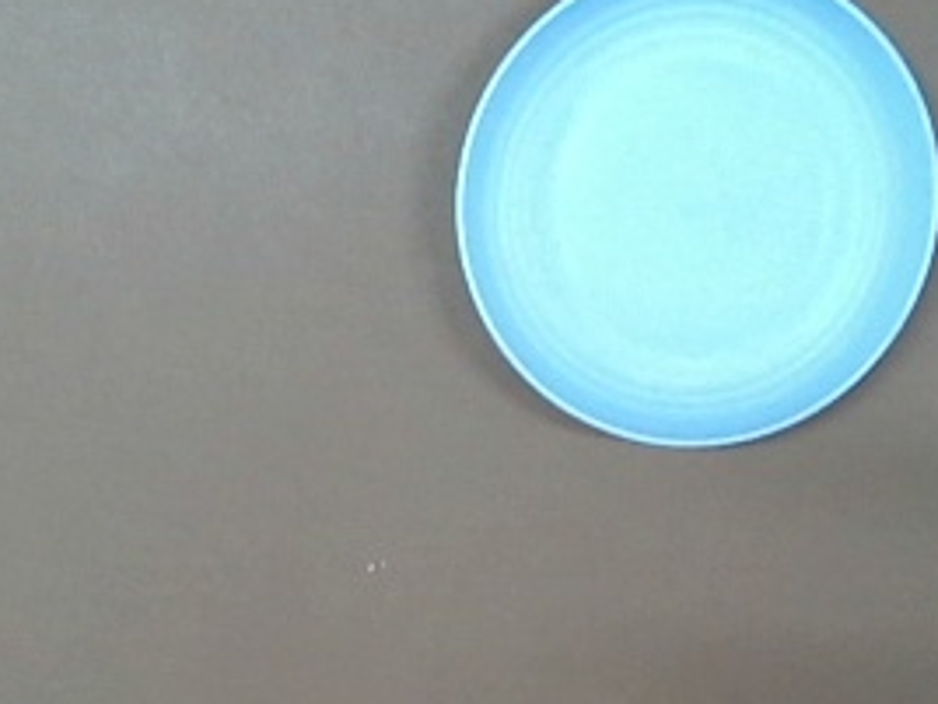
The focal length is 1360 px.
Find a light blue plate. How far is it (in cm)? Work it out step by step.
Position in the image: (698, 162)
Opposite edges: (525, 374), (873, 25)
Size in the image = sqrt((873 - 525)**2 + (374 - 25)**2) = 493 px
True size ~ 19.9 cm
Depth = focal length * true size / size in the image = 1360 * 19.9 / 493 = 54.9 cm
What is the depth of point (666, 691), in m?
0.636
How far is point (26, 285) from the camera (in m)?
0.610
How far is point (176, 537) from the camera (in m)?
0.633
